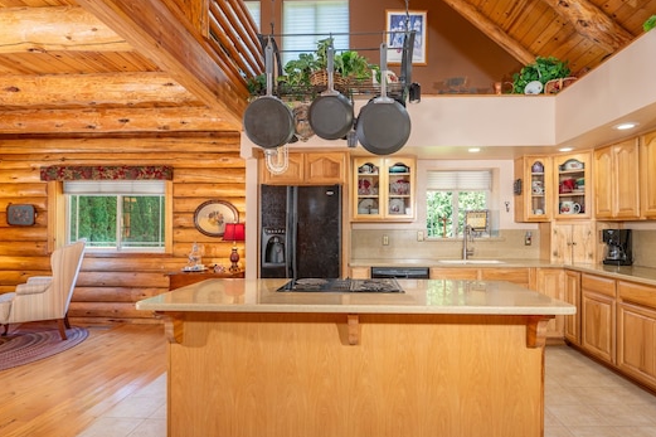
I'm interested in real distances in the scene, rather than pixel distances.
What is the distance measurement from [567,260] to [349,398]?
3273 mm

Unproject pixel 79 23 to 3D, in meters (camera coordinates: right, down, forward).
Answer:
(-1.50, -1.18, 2.71)

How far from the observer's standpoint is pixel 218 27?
143 inches

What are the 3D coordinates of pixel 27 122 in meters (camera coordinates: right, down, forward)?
(-3.38, -1.08, 5.06)

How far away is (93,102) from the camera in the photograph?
3.99 metres

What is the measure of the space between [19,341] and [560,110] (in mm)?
6086

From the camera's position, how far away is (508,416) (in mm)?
2412

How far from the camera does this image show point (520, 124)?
4.41 metres

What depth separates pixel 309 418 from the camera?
2.49m

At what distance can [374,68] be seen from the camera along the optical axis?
10.1ft

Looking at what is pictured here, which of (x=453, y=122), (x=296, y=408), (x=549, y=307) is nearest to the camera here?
(x=549, y=307)

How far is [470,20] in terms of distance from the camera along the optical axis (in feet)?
18.3

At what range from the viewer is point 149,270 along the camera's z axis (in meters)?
5.80

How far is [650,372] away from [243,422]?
2.85m

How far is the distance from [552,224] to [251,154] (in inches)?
129

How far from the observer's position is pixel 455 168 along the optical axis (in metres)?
5.17

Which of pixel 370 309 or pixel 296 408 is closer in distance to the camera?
pixel 370 309

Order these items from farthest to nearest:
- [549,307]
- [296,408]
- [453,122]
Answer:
1. [453,122]
2. [296,408]
3. [549,307]

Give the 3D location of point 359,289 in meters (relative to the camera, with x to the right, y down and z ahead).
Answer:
(0.18, 0.40, 2.55)

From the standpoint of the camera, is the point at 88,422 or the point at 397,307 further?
the point at 88,422

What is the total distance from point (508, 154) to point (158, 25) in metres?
3.75

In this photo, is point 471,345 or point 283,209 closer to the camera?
point 471,345

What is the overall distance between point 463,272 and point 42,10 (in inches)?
158
